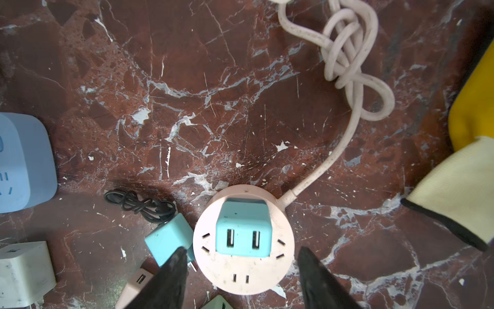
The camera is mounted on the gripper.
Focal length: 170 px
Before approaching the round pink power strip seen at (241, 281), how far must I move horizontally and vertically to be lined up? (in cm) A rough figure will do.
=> left by 0 / down by 10
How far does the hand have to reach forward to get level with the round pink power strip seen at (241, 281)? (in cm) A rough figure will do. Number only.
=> 4
